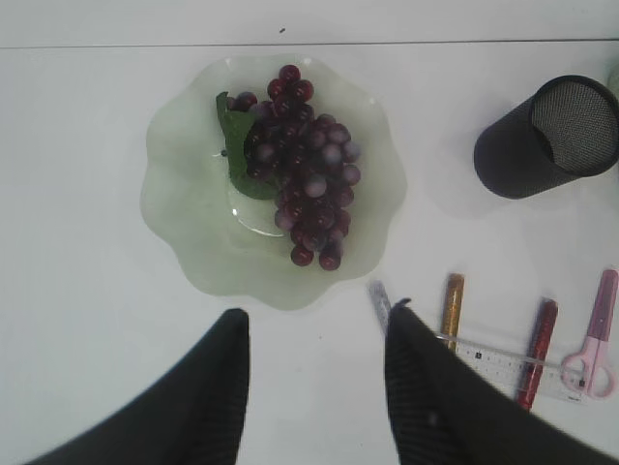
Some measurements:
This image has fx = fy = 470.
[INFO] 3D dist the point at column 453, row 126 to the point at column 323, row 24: 16.4cm
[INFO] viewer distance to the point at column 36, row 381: 40.3cm
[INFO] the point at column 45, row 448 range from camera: 39.5cm
